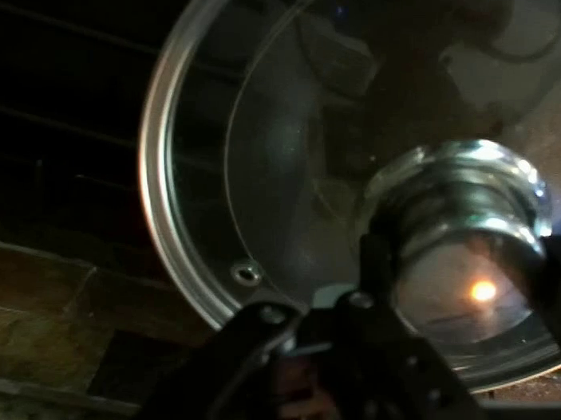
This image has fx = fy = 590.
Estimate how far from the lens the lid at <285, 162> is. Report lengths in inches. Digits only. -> 7.2
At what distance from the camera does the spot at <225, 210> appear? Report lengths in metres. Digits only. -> 0.192
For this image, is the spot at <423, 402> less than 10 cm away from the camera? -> Yes.
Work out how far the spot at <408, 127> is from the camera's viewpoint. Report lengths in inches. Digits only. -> 6.7
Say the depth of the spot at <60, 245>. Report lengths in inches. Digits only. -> 16.4
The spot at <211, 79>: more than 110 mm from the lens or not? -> Yes.
